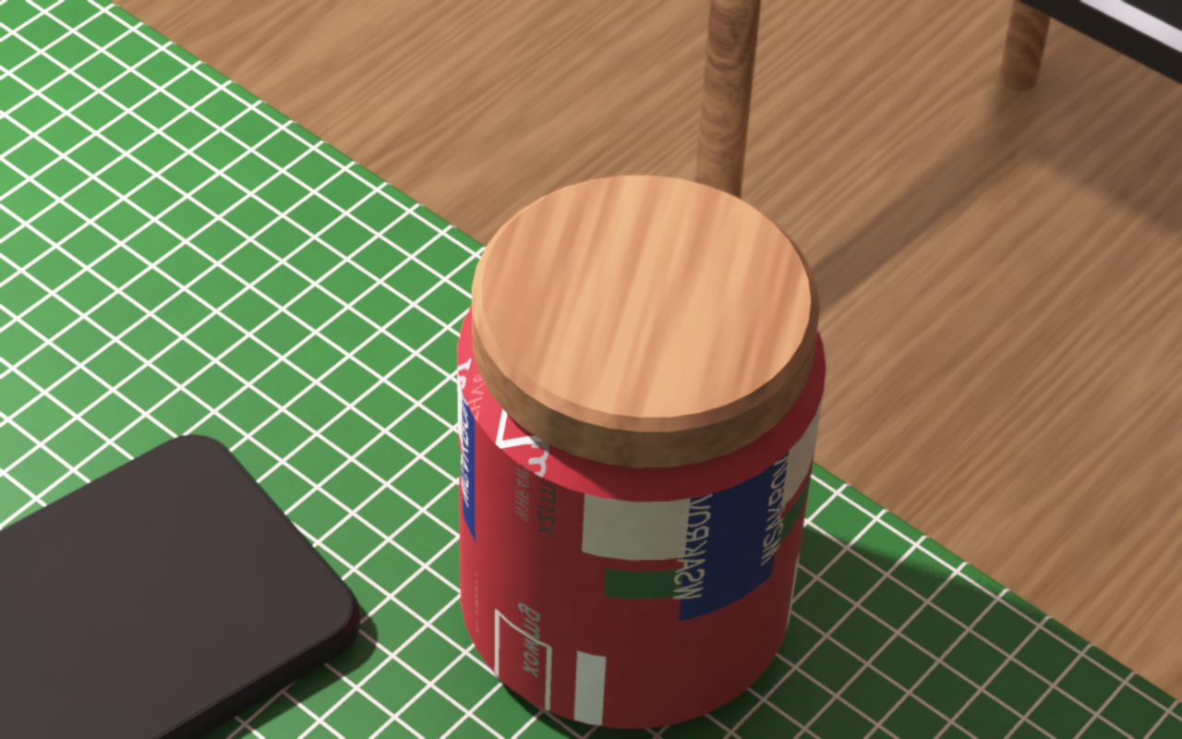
Which is nearest the camera out of the point at 439,129 and the point at 766,364?
A) the point at 439,129 B) the point at 766,364

B) the point at 766,364

Please identify which of the point at 141,253 and the jar seen at 635,448 is nearest the camera.
A) the jar seen at 635,448 B) the point at 141,253

A) the jar seen at 635,448

The jar seen at 635,448 and the point at 237,408: distance?
A) 24.4 cm B) 16.4 cm

B) 16.4 cm

Please tell me the depth of the point at 237,408 as seen from the camera.
A) 295.1 cm B) 64.3 cm C) 137.8 cm

B) 64.3 cm

how far away is the point at 545,673 from the camera in this shot
A) 57.1 cm B) 34.8 cm

A) 57.1 cm

Which has more distance from the camera: the point at 558,195 or the point at 681,175?
A) the point at 681,175 B) the point at 558,195

A) the point at 681,175

How far are the point at 545,673 and the point at 558,195 from each other?
A) 10.6 cm B) 20.0 cm C) 5.6 cm D) 3.0 cm

A) 10.6 cm

